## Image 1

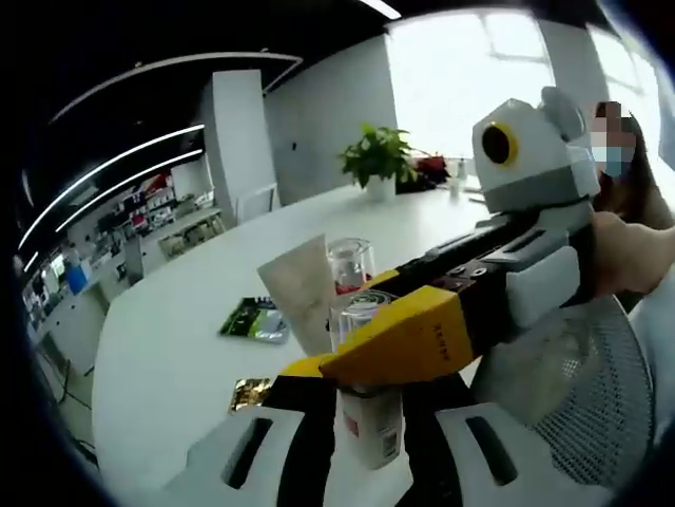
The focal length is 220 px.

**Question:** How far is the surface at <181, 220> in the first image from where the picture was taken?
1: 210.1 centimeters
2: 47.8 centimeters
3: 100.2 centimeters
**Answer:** 1

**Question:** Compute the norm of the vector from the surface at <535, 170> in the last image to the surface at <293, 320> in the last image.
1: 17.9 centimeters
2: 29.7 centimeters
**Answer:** 1

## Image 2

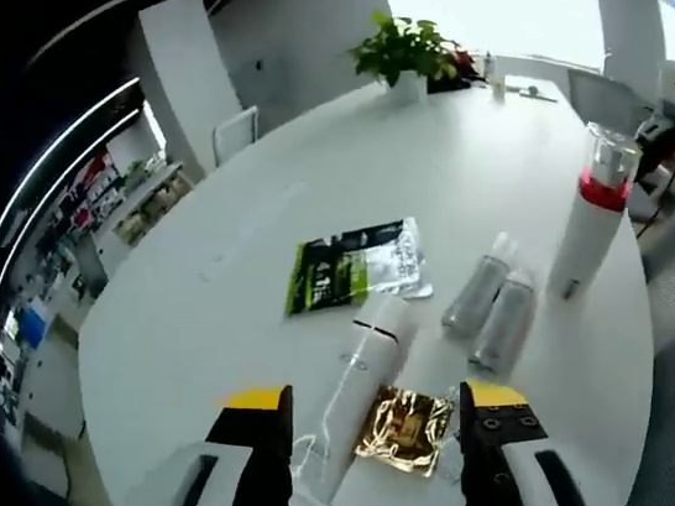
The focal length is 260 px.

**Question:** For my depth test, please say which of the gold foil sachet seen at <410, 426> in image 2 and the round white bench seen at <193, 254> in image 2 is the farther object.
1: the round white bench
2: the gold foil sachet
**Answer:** 1

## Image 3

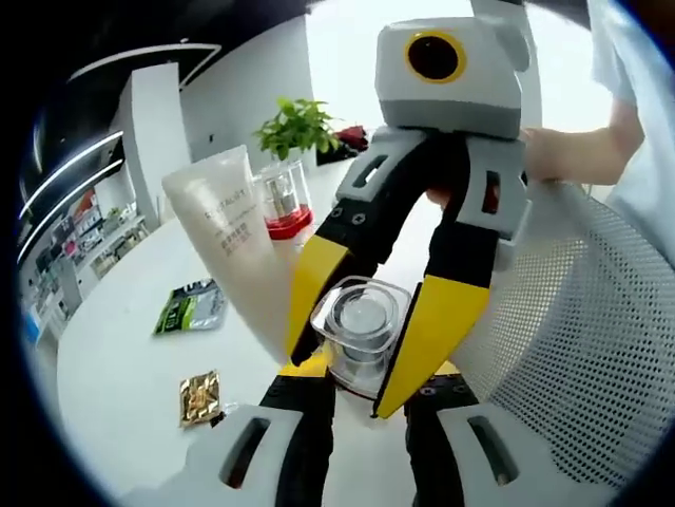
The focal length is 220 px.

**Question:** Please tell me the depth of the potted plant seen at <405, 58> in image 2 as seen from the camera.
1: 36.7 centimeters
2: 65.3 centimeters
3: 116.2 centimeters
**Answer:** 2

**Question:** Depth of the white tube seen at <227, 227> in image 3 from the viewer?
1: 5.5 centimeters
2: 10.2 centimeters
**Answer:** 2

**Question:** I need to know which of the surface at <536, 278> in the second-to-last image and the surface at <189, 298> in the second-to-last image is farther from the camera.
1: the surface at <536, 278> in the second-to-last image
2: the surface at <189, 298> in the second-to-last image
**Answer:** 2

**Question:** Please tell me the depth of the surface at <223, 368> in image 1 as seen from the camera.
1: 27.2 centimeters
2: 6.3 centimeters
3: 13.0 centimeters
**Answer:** 1

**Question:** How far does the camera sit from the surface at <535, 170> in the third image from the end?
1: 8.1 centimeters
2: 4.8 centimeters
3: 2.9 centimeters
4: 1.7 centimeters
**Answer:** 1

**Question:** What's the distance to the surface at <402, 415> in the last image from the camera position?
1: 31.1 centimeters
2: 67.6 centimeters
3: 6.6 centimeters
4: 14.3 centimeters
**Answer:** 4

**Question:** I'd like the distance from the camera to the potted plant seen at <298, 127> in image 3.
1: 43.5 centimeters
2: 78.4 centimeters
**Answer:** 2

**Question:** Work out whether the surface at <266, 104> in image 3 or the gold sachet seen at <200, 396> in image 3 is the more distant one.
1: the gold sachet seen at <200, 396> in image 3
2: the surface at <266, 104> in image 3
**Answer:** 2

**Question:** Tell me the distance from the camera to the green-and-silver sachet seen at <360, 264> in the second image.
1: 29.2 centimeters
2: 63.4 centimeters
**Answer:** 1

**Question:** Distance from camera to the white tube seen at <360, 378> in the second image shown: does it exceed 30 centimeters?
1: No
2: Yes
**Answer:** 1

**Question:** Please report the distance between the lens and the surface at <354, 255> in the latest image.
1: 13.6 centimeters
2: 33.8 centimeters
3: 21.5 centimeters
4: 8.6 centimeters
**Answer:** 4

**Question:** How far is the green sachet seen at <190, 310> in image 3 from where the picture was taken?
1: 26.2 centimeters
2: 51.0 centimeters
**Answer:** 1

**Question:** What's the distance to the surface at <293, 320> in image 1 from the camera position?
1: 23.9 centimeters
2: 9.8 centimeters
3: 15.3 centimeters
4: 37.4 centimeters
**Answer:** 3

